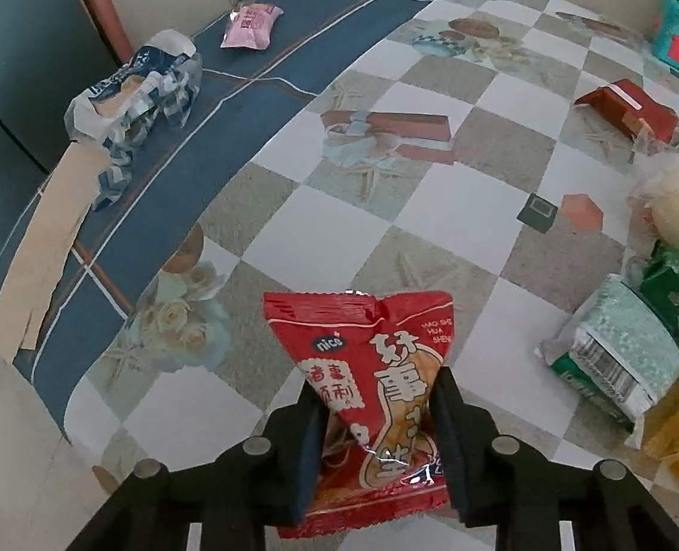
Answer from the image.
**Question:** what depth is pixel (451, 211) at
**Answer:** around 19.9 centimetres

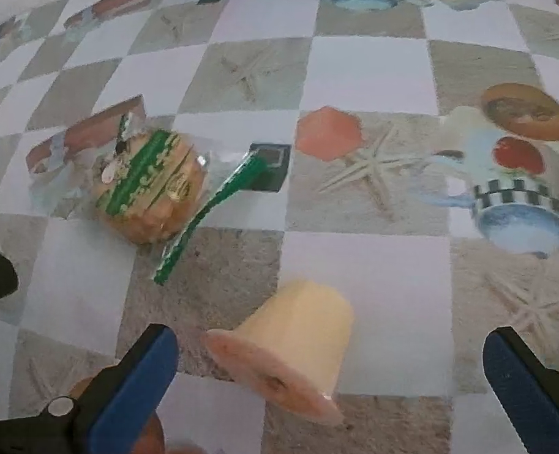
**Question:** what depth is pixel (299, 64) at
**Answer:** around 18.9 centimetres

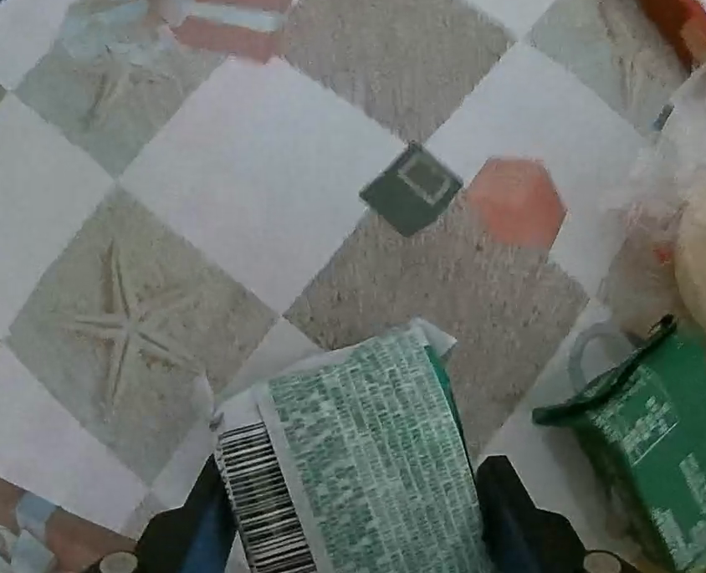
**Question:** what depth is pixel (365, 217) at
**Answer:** around 14.1 centimetres

